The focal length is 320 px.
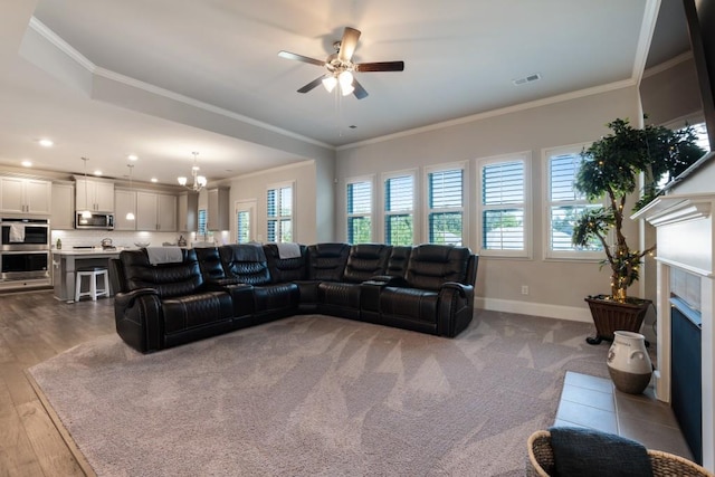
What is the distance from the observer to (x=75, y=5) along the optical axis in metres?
2.67

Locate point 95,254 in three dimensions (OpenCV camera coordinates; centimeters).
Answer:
(-497, 30, 614)

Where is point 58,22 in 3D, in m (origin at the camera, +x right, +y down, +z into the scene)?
(-2.67, -1.93, 2.89)

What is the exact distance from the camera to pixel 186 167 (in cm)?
723

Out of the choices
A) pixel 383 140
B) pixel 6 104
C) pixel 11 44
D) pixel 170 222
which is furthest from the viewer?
pixel 170 222

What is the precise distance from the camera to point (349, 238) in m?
6.80

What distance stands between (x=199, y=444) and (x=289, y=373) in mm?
959

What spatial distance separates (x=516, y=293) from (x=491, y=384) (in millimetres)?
2650

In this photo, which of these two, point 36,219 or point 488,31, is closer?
point 488,31

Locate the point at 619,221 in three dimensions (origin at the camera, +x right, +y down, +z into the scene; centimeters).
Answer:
(274, -18, 338)

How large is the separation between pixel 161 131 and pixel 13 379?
3451mm

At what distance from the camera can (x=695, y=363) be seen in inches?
59.8

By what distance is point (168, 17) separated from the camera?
9.24 ft

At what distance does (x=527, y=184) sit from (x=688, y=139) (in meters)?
3.14

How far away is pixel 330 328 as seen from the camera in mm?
4027

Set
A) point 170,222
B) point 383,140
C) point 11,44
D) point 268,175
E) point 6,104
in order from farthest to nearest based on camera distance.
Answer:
point 170,222, point 268,175, point 383,140, point 6,104, point 11,44

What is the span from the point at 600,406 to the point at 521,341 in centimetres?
152

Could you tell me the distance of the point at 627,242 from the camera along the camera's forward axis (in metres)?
4.02

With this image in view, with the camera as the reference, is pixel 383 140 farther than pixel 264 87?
Yes

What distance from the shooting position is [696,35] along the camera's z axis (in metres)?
1.46

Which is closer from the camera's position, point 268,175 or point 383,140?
point 383,140

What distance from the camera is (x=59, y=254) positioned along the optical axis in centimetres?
586

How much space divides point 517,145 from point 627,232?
180 cm
